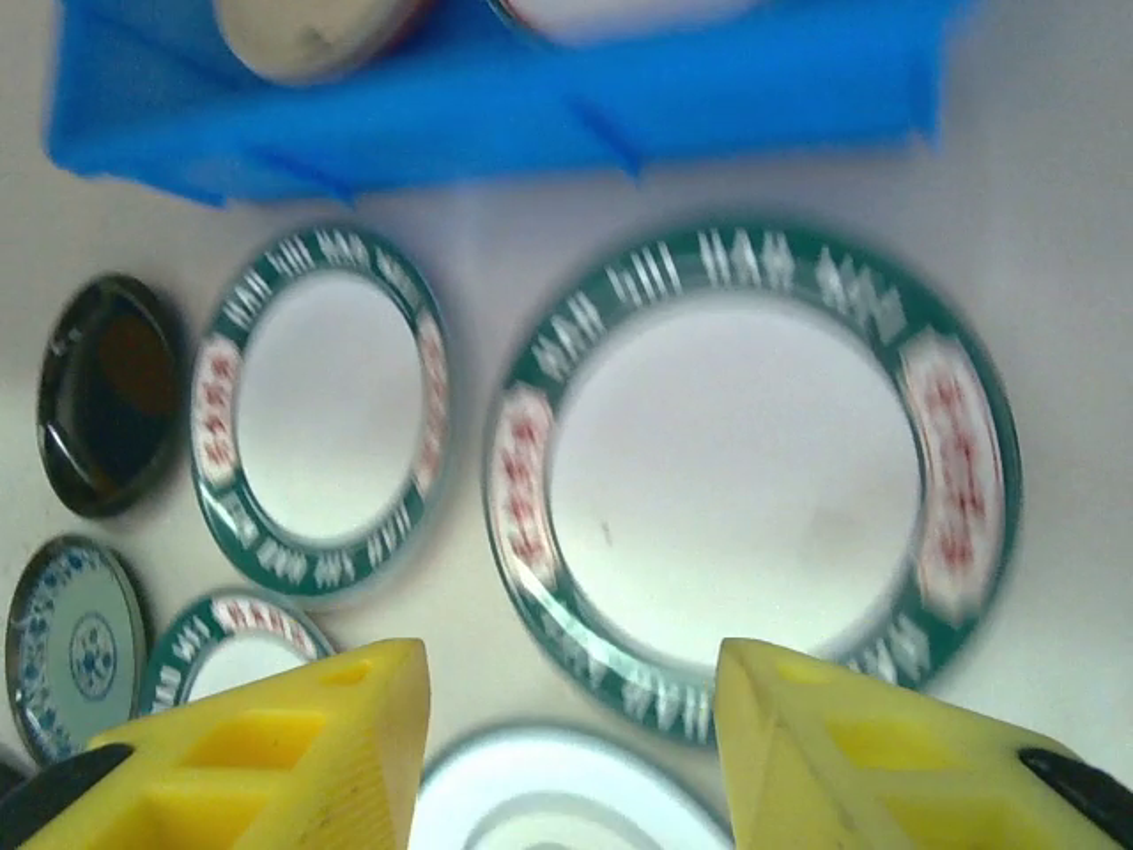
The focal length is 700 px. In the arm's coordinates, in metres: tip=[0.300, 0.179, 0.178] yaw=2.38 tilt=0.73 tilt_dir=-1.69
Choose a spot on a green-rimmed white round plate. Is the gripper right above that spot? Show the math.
Green-rimmed white round plate: pixel (753, 470)
Where the gripper would land: (793, 568)
Offset right in the image ≈ -0.013 m
Offset up in the image ≈ 0.033 m
Image right, in the arm's axes = (cos(yaw), sin(yaw)) = (cos(2.38), sin(2.38)) = (-0.724, 0.690)
Image up, in the arm's axes = (-sin(yaw), cos(yaw)) = (-0.690, -0.724)
Move = offset right × image right + offset up × image up = -0.013 × (-0.724, 0.690) + 0.033 × (-0.690, -0.724) = (-0.013, -0.033) m
Target = tip + move = (0.300, 0.179) + (-0.013, -0.033) = (0.287, 0.146) m
Length of the move = √((-0.013)² + (-0.033)²) = 0.035 m
Lined up (within 0.02 m)? 0.035 ≥ 0.02, so no
